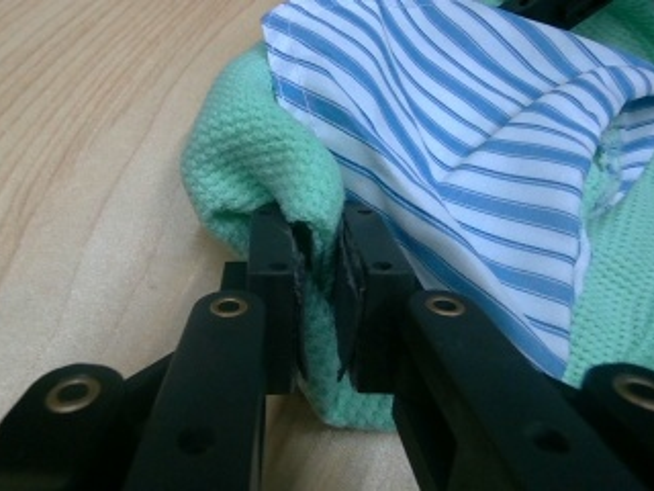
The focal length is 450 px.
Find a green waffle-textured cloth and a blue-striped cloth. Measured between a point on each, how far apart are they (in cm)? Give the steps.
Green waffle-textured cloth: pixel (256, 160), depth ≈ 9.5 cm
Blue-striped cloth: pixel (469, 107), depth ≈ 12.2 cm
Offset in the image plane ≈ 6.0 cm
Depth offset = 12.2 - 9.5 = 2.7 cm
Straight-line distance = √(offset in the image plane² + depth offset²) = √(6.0² + 2.7²) = 6.6 cm
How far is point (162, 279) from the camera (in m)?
0.11
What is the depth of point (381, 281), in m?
0.07
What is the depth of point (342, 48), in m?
0.10
